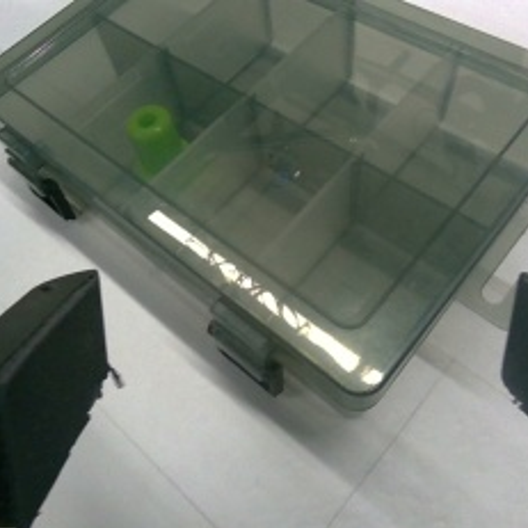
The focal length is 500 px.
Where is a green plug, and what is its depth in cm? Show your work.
Position in the image: (158, 142)
Opposite edges: (135, 147), (175, 127)
Size in the image = √((175 − 135)² + (147 − 127)²) = 45 px
Real size ≈ 1.7 cm
Depth = focal length × real size / size in the image = 500 × 1.7 / 45 = 18.9 cm
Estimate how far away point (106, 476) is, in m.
0.168
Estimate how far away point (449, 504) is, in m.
0.152
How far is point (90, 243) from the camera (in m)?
0.213
